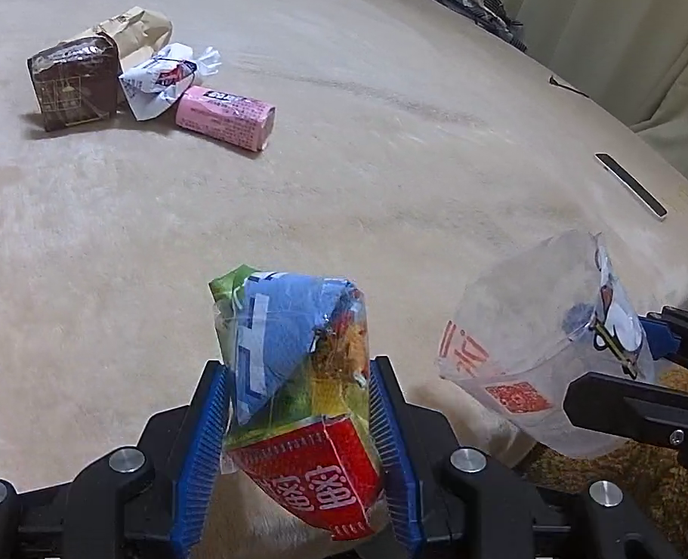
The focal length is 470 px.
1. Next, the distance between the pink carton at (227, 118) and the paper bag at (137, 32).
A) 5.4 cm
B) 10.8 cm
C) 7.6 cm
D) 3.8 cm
B
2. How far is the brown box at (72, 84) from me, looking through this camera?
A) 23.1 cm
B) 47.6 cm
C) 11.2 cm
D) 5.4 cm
A
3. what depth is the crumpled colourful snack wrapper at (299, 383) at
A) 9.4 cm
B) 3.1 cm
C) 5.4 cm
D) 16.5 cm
A
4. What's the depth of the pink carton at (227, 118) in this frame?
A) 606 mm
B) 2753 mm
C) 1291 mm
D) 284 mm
D
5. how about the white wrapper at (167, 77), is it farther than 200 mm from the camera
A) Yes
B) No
A
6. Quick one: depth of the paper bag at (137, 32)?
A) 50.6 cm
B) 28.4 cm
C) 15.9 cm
B
